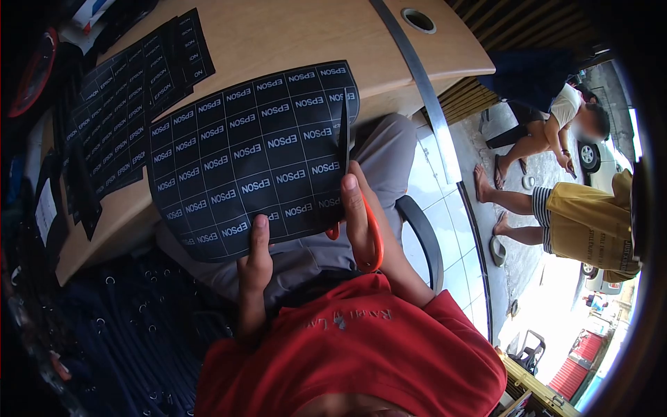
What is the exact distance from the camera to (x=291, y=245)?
0.45 metres

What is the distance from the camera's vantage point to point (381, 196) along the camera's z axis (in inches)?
17.39

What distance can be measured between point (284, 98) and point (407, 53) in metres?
0.19

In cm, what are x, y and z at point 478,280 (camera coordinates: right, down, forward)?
(103.4, 46.5, 106.8)

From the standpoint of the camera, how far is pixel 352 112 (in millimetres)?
243

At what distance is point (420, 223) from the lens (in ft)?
1.46

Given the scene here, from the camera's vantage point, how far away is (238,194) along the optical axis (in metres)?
0.22

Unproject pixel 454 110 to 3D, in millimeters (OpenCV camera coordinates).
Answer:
(611, -456, 757)

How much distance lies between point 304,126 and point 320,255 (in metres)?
0.26

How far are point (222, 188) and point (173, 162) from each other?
0.279 ft

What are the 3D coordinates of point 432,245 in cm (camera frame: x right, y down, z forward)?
(24.7, 7.8, 42.6)

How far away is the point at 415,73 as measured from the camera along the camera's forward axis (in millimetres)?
233

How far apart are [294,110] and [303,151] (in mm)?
49

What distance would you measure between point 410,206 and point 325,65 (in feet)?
1.16

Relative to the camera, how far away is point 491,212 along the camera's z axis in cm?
109.2

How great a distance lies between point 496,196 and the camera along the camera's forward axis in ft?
3.20

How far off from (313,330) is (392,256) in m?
0.15

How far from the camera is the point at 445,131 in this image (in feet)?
0.79
